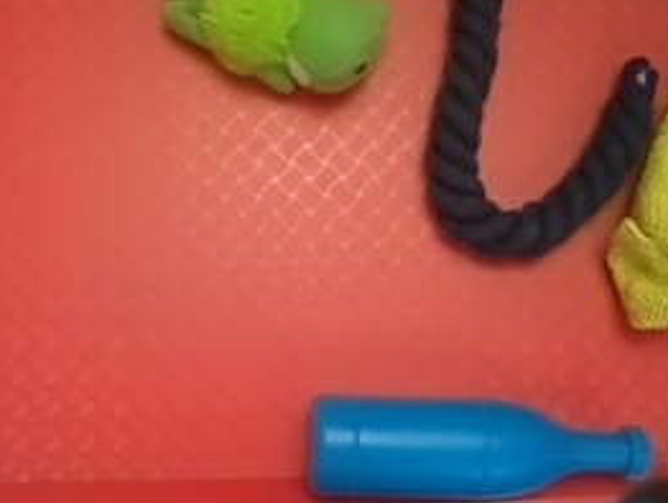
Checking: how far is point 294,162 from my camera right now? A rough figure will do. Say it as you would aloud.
Thirty centimetres
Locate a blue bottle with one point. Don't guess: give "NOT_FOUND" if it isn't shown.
465,448
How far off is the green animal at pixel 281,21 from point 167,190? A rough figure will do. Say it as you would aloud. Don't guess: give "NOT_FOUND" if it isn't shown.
Seven centimetres
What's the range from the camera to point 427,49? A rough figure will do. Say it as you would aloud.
Thirty-one centimetres
